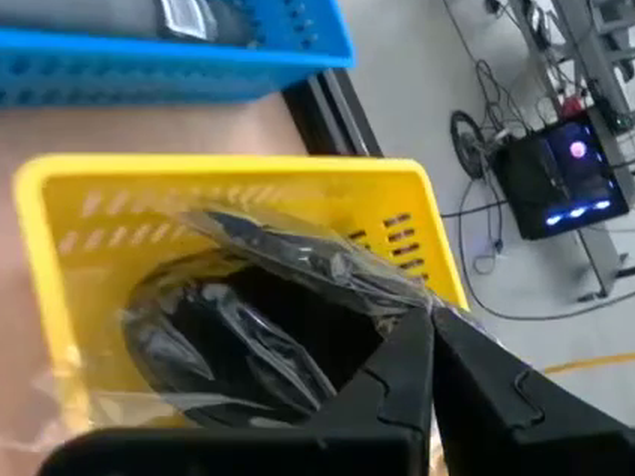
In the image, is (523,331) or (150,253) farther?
(523,331)

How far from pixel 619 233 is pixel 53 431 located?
316.3cm

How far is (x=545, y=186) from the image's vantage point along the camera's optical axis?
2045mm

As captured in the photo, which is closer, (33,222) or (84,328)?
(33,222)

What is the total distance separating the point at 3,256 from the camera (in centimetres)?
16.0

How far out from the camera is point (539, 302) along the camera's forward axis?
2.073 m

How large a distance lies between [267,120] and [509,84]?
2.681 metres

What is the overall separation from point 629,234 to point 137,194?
3331mm

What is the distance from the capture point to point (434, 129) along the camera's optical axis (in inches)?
76.53

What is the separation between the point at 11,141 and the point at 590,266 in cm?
290.9

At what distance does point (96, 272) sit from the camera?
175 millimetres

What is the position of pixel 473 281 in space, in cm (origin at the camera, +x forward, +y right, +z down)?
(179.1, 59.7, 16.6)

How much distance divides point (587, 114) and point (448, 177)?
64.5 cm

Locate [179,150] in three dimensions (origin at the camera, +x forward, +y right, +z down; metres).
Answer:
(0.209, -0.056, -0.036)

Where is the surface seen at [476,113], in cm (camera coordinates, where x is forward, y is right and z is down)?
(222.9, 75.5, -59.1)

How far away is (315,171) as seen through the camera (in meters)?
0.175

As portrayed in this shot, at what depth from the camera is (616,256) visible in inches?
99.41

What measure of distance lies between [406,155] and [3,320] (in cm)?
168.6

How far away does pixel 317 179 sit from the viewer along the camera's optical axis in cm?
18.2

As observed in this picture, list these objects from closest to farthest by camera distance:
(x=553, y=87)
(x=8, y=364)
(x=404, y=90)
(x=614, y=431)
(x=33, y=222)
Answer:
(x=614, y=431) → (x=33, y=222) → (x=8, y=364) → (x=404, y=90) → (x=553, y=87)

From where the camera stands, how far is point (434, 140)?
1920mm

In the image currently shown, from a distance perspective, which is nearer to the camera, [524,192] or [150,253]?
[150,253]

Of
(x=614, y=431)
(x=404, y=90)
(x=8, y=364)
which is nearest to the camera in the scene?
(x=614, y=431)
